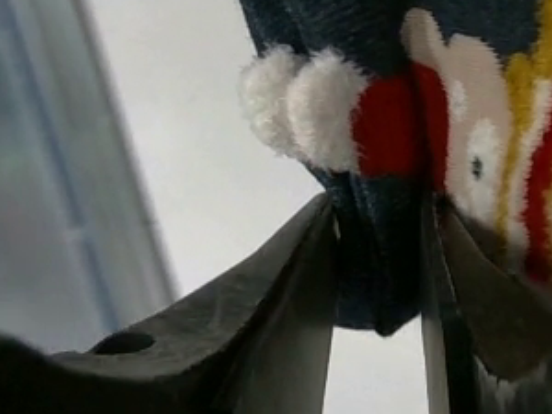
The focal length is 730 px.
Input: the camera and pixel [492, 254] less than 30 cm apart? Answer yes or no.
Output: yes
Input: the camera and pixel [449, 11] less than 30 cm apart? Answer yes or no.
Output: yes
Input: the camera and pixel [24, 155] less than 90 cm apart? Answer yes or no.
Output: yes
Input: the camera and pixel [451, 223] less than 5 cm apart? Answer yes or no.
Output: no
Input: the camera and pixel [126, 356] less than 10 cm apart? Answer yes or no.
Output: yes
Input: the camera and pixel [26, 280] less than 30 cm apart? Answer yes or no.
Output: no
